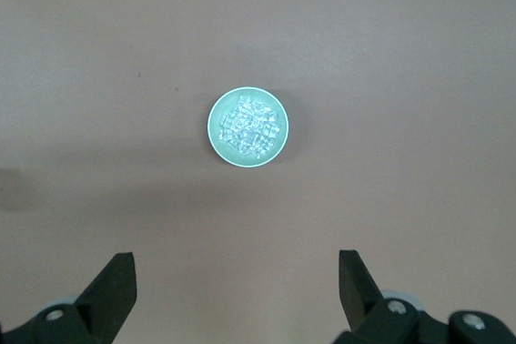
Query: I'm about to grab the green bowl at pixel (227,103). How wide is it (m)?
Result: about 0.135 m
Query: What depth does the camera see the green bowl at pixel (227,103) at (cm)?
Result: about 60.5 cm
